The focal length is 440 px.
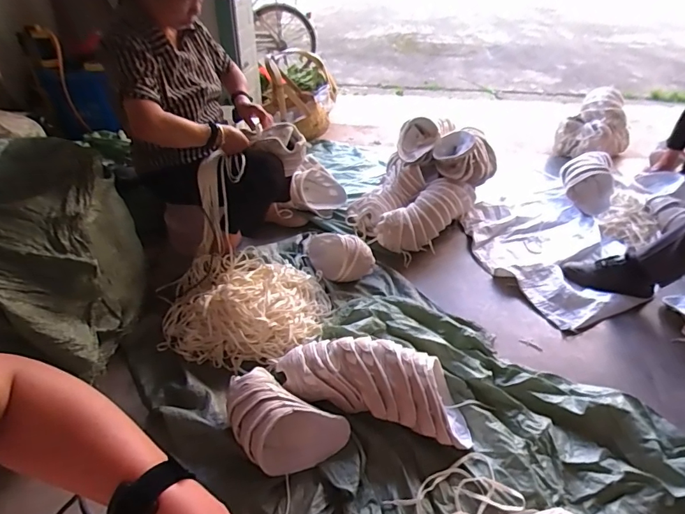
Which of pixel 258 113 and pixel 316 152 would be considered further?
pixel 316 152

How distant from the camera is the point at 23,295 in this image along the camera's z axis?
84.0 centimetres

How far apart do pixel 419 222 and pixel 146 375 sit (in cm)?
96.5

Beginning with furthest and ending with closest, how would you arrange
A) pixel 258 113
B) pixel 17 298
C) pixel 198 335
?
pixel 258 113, pixel 198 335, pixel 17 298

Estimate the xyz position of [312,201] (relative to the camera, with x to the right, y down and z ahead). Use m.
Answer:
(-0.119, -0.218, 1.715)

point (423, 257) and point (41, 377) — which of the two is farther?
point (423, 257)

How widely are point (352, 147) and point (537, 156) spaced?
0.986 metres

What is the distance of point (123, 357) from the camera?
3.740ft

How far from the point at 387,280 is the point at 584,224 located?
91.9 centimetres

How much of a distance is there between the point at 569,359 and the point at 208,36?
1424mm

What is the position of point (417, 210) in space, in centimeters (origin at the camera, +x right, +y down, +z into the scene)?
(26.2, -16.2, 153.3)

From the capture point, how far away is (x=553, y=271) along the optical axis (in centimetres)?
149.0

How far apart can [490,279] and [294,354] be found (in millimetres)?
792

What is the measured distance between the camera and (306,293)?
4.417 ft

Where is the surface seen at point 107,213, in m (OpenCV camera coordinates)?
(-0.562, -0.103, 1.048)

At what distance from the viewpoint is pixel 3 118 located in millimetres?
1430

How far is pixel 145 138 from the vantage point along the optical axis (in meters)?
1.108

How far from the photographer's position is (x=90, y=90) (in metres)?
1.681

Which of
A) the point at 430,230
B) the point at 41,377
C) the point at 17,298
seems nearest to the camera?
the point at 41,377

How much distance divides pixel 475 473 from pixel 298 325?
0.571 m

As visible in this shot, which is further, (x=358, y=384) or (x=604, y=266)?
(x=604, y=266)

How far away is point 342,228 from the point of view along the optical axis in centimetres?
167.6

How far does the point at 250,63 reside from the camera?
2.263 meters
